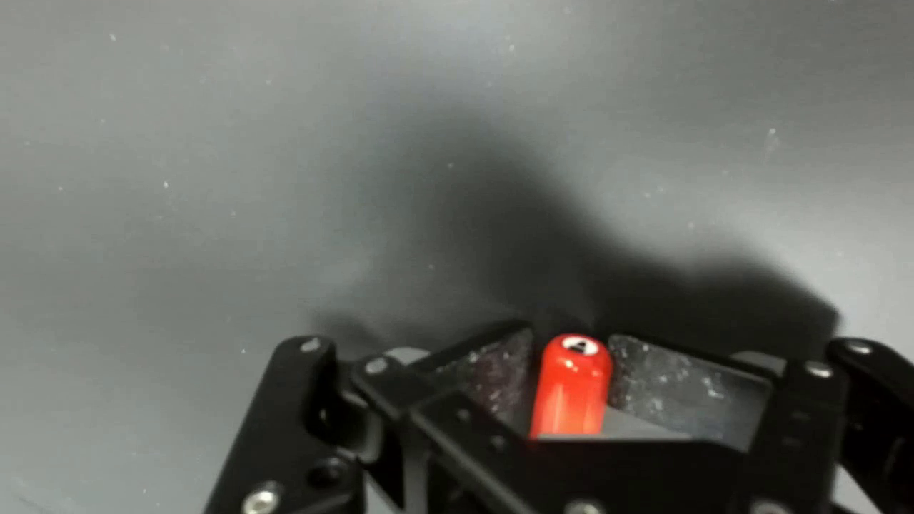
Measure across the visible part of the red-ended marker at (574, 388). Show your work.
Physical span ≈ 1.8 cm
Edge pixels: (539, 383), (608, 394)
Apparent span = sqrt((608 - 539)^2 + (394 - 383)^2) = 70 px
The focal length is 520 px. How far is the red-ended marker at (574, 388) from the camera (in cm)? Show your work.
Distance = focal length * physical span / apparent span = 520 * 1.8 / 70 = 13.4 cm
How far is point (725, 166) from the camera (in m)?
0.13
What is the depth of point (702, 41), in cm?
12.0
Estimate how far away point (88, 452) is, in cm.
17.5
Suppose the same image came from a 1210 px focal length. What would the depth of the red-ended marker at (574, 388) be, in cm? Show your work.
Distance = focal length * physical span / apparent span = 1210 * 1.8 / 70 = 31.1 cm
